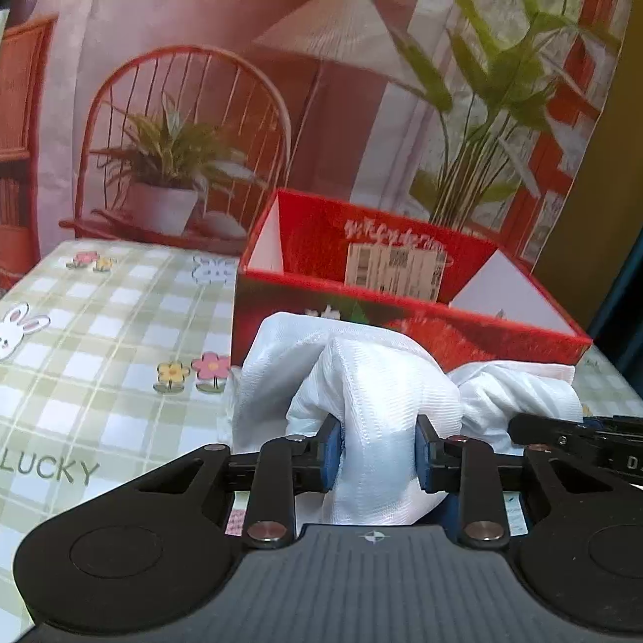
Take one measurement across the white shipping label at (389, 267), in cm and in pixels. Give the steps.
Actual size ≈ 12.8 cm
Edge pixels: (347, 260), (441, 276)
Apparent size = sqrt((441 - 347)^2 + (276 - 260)^2) = 95 px
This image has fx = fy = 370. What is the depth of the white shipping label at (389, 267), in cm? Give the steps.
Distance = focal length * actual size / apparent size = 370 * 12.8 / 95 = 49.9 cm
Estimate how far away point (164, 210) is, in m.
0.549
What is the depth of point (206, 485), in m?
0.072
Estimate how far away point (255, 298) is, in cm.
23.6
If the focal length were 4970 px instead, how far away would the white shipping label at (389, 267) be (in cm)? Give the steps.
Distance = focal length * actual size / apparent size = 4970 * 12.8 / 95 = 669.6 cm
